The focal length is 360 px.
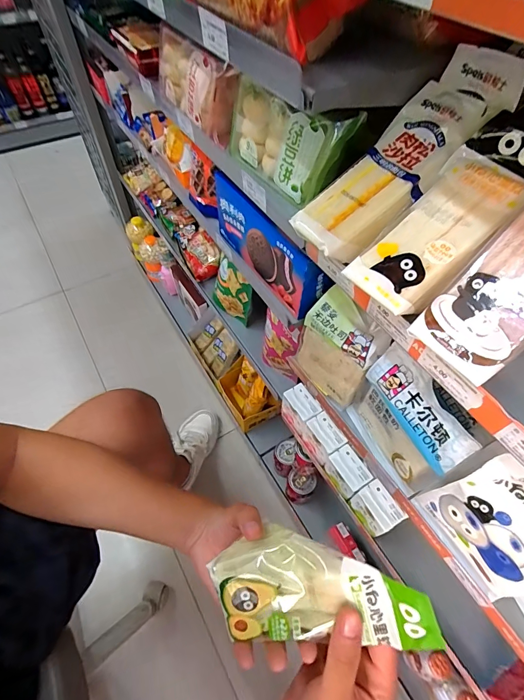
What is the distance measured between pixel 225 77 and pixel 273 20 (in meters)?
0.19

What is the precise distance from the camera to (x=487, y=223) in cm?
25.9

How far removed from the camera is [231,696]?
70.7 cm

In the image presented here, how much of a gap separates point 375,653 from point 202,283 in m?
0.72

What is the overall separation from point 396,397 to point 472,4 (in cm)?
32.2

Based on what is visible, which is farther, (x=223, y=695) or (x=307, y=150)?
(x=223, y=695)

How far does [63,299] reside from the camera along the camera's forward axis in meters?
1.33

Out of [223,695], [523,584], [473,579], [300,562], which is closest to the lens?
[300,562]

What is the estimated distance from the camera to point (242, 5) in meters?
0.29

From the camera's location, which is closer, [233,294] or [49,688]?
[49,688]

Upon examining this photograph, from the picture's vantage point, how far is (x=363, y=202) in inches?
11.89

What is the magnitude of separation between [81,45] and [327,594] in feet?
3.83

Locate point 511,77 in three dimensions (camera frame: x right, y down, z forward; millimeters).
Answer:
(187, -205, 265)

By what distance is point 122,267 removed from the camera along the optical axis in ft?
4.58

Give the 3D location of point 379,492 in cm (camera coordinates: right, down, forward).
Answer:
(18.1, 21.9, 54.6)

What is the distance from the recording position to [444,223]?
0.27 meters

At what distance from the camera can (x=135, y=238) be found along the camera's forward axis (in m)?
1.22

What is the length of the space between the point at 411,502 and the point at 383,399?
13.0cm

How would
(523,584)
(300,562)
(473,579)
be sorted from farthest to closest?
(473,579)
(523,584)
(300,562)

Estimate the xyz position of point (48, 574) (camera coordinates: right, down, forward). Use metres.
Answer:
(-0.250, 0.262, 0.419)

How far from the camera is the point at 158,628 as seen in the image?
0.79m

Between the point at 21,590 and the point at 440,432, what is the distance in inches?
19.24
